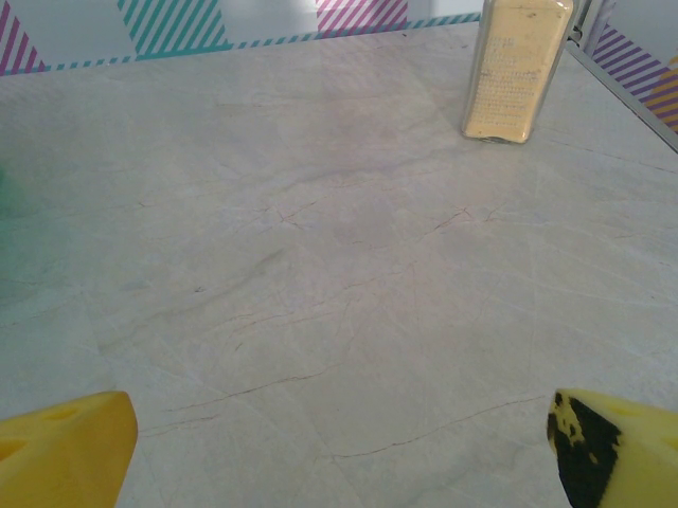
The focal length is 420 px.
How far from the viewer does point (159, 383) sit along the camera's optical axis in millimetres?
173

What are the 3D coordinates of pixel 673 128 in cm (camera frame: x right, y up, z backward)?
(27.0, 10.1, -32.9)

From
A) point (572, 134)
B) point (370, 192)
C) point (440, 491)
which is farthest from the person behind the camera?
point (572, 134)

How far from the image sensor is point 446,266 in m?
0.20

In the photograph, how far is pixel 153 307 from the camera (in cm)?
19.8

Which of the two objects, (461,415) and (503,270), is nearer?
(461,415)

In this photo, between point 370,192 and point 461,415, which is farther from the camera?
point 370,192

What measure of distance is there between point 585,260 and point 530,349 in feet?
0.20

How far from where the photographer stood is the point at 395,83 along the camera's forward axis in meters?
0.32

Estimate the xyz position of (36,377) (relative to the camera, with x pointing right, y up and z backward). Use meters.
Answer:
(-0.129, -0.053, -0.178)

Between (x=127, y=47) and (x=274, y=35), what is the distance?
0.449 ft

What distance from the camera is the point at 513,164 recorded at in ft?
0.82

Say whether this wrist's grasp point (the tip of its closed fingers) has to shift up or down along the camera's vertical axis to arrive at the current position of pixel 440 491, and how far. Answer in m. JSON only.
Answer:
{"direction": "down", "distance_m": 0.047}

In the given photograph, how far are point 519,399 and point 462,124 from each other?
6.94 inches

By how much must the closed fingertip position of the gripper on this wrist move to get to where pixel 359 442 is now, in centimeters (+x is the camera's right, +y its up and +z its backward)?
(0.8, -3.5, -6.2)

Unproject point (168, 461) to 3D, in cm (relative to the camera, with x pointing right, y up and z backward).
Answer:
(-6.1, -7.7, -15.3)

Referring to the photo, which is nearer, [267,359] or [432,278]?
[267,359]

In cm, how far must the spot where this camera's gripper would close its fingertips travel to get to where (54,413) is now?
5.7

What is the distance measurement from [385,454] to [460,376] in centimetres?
4.4

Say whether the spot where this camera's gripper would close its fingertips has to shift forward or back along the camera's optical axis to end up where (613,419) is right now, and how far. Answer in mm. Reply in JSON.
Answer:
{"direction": "back", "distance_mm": 20}

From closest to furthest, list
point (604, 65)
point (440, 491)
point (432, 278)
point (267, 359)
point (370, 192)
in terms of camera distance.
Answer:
point (440, 491) → point (267, 359) → point (432, 278) → point (370, 192) → point (604, 65)

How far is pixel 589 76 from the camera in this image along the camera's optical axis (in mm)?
311

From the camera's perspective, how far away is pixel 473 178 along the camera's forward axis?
24.5cm

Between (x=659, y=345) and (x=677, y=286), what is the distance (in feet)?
0.12

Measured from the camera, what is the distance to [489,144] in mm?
265

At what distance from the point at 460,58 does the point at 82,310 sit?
0.33m

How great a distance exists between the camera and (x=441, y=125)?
0.921 feet
